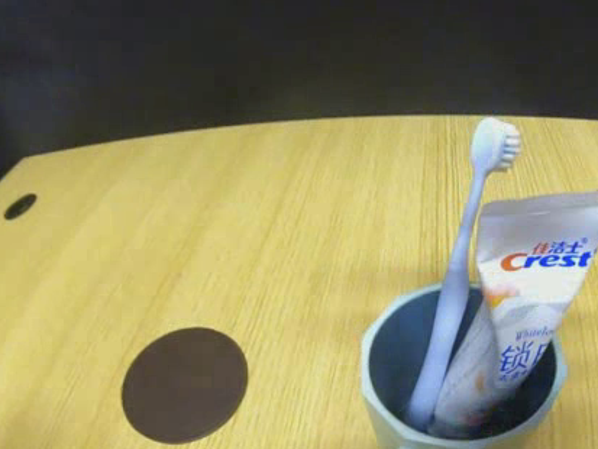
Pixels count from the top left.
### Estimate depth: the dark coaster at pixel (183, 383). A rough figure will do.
10 in

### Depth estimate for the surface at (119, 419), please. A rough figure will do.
10 in

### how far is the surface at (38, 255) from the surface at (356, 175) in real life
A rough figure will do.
13 in

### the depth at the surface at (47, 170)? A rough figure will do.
23 in

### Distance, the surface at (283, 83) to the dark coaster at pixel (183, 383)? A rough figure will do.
13 in

